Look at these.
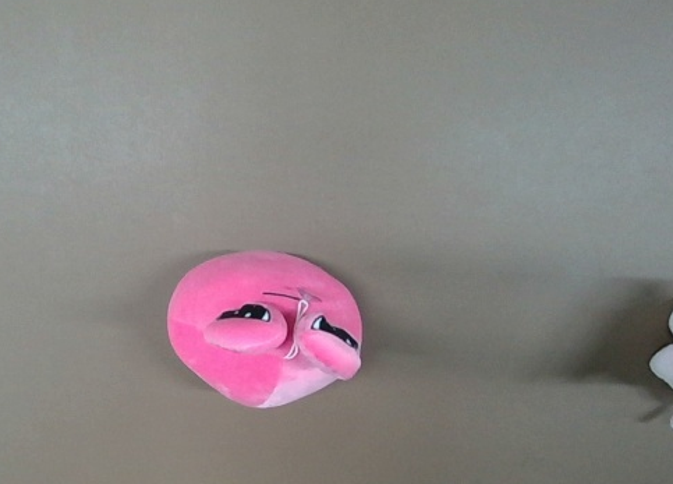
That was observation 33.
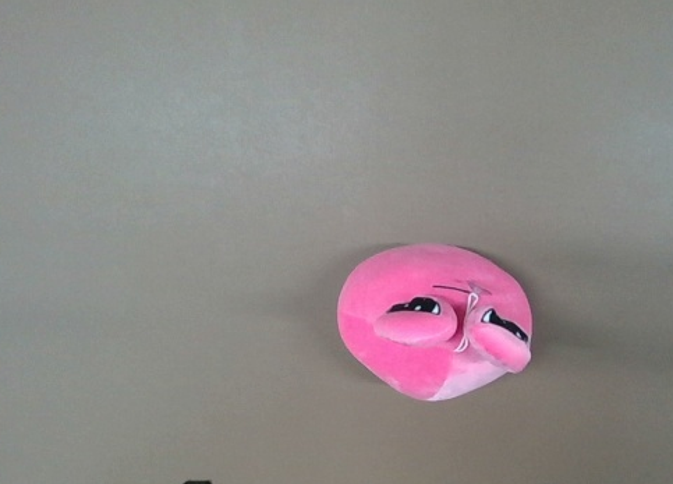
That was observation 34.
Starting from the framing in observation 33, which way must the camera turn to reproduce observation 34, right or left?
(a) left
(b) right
a
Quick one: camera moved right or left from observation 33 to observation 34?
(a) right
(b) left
b
